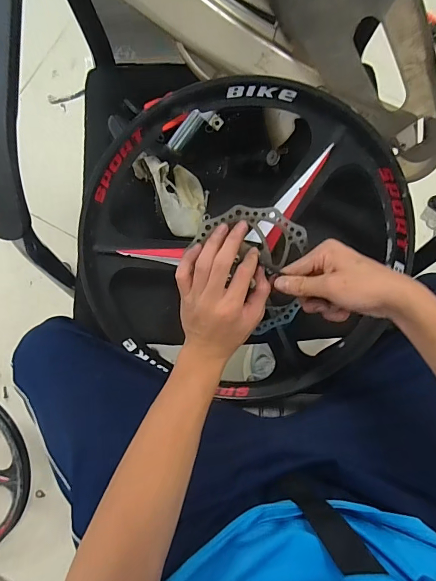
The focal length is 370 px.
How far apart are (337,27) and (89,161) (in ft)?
1.251

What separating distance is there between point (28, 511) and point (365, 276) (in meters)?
0.987

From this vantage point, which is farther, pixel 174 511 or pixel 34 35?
pixel 34 35

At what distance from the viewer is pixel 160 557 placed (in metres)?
0.305

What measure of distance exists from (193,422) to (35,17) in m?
1.175

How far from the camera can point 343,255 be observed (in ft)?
1.225

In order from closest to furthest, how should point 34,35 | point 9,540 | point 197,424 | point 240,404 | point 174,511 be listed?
1. point 174,511
2. point 197,424
3. point 240,404
4. point 9,540
5. point 34,35

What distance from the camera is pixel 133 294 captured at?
515mm

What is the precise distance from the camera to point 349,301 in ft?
1.198

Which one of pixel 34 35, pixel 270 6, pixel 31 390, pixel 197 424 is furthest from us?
pixel 34 35

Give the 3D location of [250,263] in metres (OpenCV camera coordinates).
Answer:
(0.035, -0.029, 0.393)

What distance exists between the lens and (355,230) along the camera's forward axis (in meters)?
0.525

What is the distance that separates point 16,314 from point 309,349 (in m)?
0.757

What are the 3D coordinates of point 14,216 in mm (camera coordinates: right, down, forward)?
(-202, -73, 368)

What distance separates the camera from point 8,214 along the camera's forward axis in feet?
1.200

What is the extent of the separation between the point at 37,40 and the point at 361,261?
1.142 m

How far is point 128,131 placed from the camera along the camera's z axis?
1.345ft

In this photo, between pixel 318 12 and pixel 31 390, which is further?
pixel 31 390

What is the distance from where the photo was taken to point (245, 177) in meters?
0.554

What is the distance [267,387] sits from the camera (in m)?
0.541

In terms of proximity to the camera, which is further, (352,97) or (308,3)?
(352,97)

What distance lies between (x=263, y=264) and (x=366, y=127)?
0.635 feet

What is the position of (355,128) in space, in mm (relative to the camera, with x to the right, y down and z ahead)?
(155, -183, 418)
